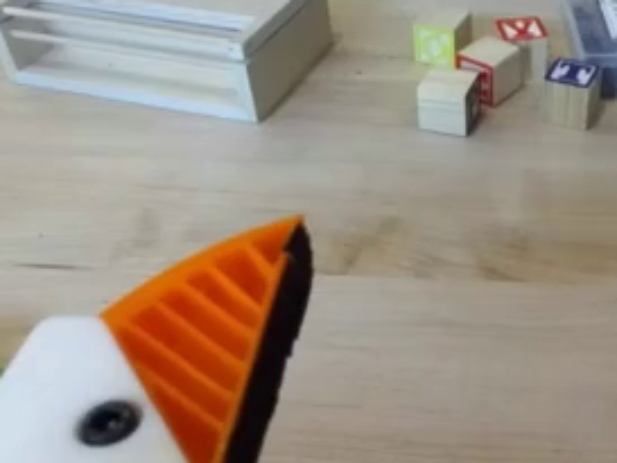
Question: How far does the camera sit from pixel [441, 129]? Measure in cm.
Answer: Maybe 48.9 centimeters.

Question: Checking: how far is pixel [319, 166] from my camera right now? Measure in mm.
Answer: Roughly 484 millimeters from the viewpoint.

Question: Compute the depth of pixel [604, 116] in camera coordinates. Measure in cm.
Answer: Depth: 48.4 centimeters.

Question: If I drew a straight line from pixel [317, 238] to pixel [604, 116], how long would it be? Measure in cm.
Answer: They're about 19.6 centimeters apart.

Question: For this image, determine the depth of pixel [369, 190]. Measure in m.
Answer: 0.459 meters from the camera.

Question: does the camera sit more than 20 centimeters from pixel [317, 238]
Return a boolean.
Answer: true

